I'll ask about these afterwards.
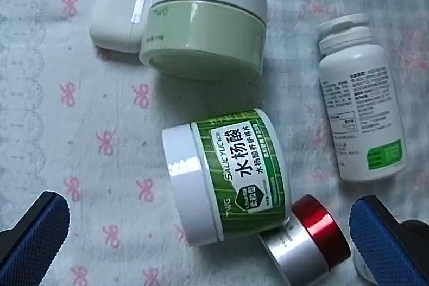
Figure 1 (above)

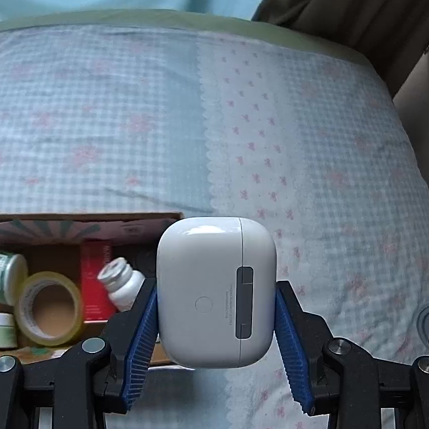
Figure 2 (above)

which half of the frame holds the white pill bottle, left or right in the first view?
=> right
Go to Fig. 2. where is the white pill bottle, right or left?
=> left
